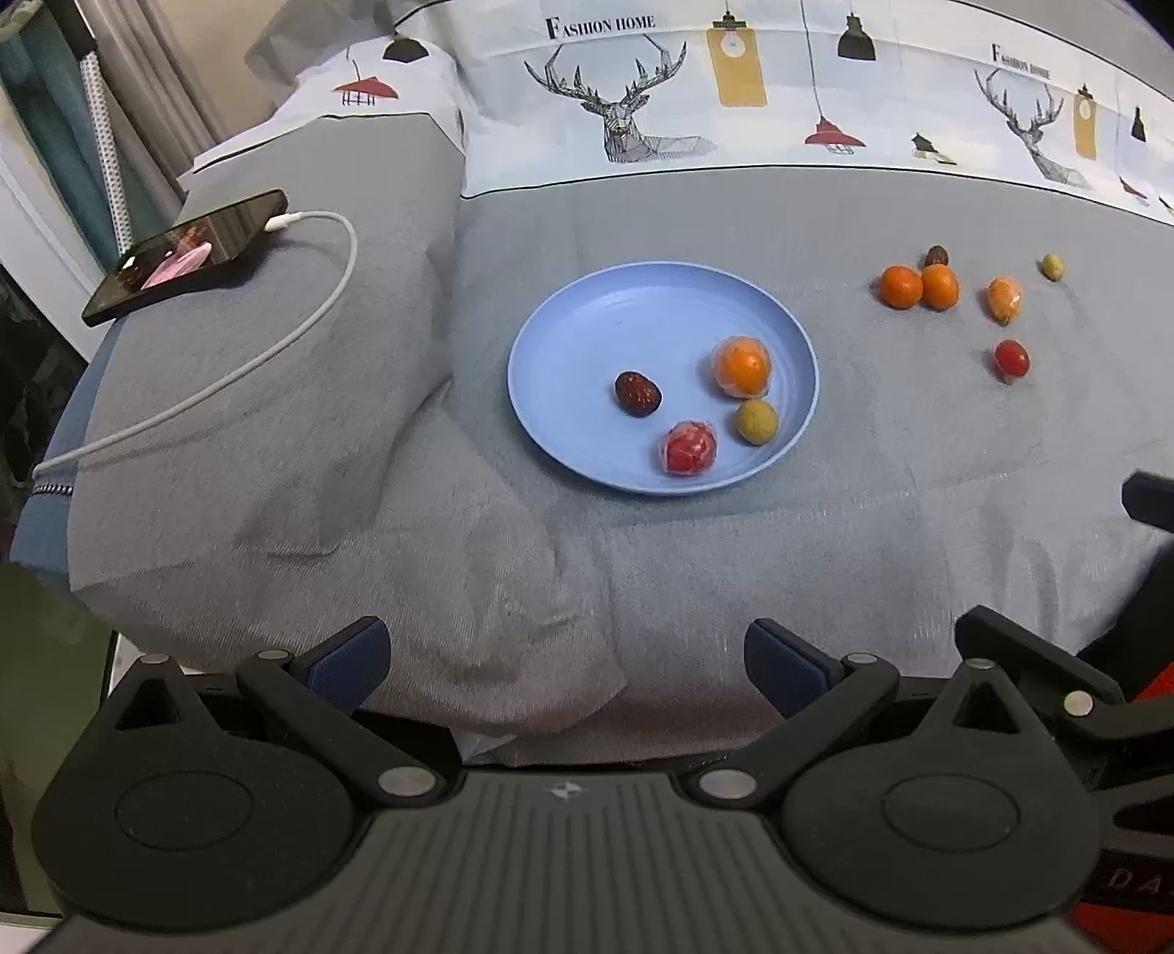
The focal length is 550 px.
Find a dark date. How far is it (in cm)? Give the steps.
Location: (635, 392)
Edges: (616, 379), (656, 410)
Apparent size = sqrt((656 - 616)^2 + (410 - 379)^2) = 51 px
Physical size: about 3.1 cm
Distance = focal length * physical size / apparent size = 550 * 3.1 / 51 = 33.4 cm
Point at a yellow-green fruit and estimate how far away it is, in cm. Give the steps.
Location: (758, 420)
Edges: (738, 409), (776, 435)
Apparent size = sqrt((776 - 738)^2 + (435 - 409)^2) = 46 px
Physical size: about 2.7 cm
Distance = focal length * physical size / apparent size = 550 * 2.7 / 46 = 32.3 cm
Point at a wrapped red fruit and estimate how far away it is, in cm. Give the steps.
Location: (689, 449)
Edges: (660, 448), (717, 448)
Apparent size = 717 - 660 = 57 px
Physical size: about 3.2 cm
Distance = focal length * physical size / apparent size = 550 * 3.2 / 57 = 30.9 cm
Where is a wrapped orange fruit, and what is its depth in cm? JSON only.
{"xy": [742, 366], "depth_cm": 31.0}
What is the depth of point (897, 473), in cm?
29.0
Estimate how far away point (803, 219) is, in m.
0.425
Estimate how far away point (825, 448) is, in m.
0.308
